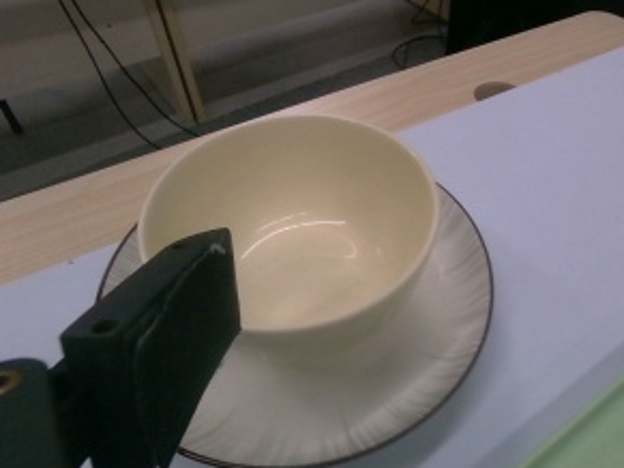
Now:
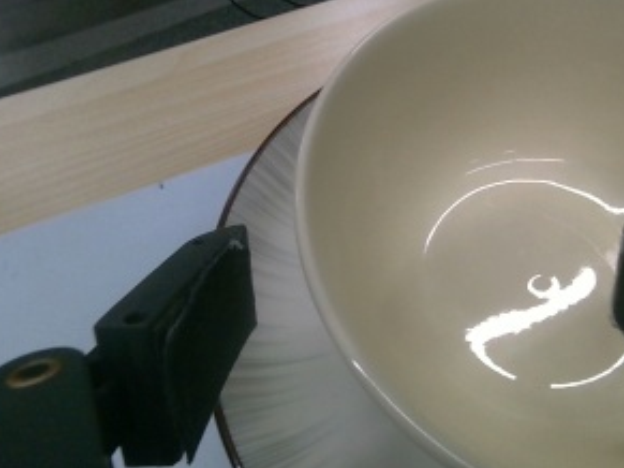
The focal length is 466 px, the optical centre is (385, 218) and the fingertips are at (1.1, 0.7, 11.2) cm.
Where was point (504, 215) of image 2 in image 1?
[286, 251]
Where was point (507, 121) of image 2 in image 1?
[277, 191]
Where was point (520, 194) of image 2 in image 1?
[296, 237]
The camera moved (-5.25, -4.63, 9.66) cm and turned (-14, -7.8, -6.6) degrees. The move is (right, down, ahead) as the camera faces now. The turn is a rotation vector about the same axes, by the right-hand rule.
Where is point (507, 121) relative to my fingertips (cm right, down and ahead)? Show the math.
Same point in image 1: (277, 191)
Lens distortion: small
With the camera's turn undone = (277, 191) rotated by (14, 7.8, 6.6) degrees = (349, 66)
Disparity in x = 349 - 507 = -158 px
Pixels from centre = 349 - 385 = -36 px
Depth = (focal length × move right - pixels from centre × move ahead) / disparity = (466 × (-5.25) - (-36) × 9.66) / (-158) = (-2446.5 - (-347.76)) / (-158) = -2098.74 / (-158) = 13.3 cm
Right of the camera = (x - centre x) × depth / focal length = (507 - 385) × 13.3 / 466 = 3.5 cm
Down from the camera = (y - centre y) × depth / focal length = (121 - 218) × 13.3 / 466 = -2.8 cm
From the fingertips = (right, down, depth) - fingertips = (3.5, -2.8, 13.3) - (1.1, 0.7, 11.2) = (2.4, -3.5, 2.1) cm
Is that point where the fingertips would close? no
